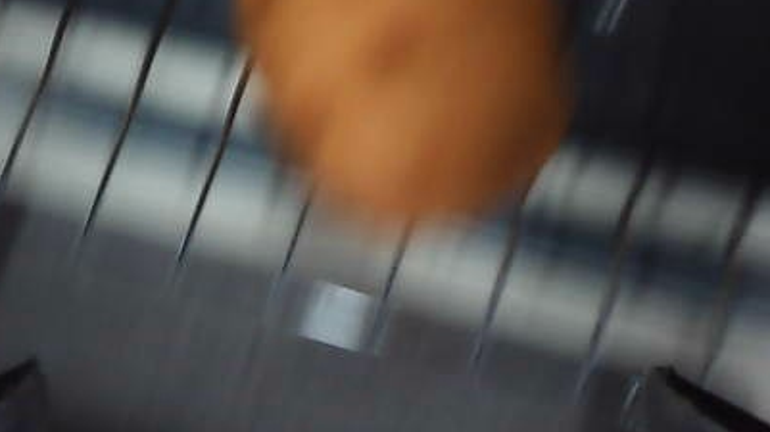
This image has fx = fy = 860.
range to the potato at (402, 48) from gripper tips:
57 millimetres
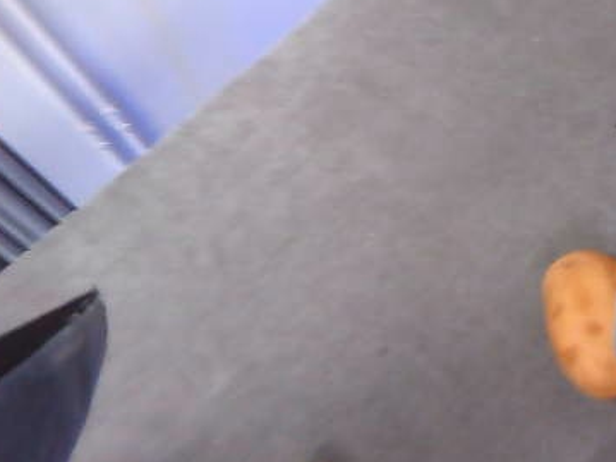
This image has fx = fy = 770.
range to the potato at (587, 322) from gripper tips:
333 millimetres
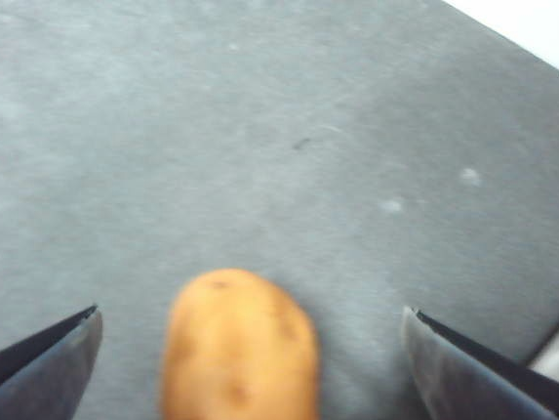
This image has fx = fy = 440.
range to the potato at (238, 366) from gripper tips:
31 millimetres
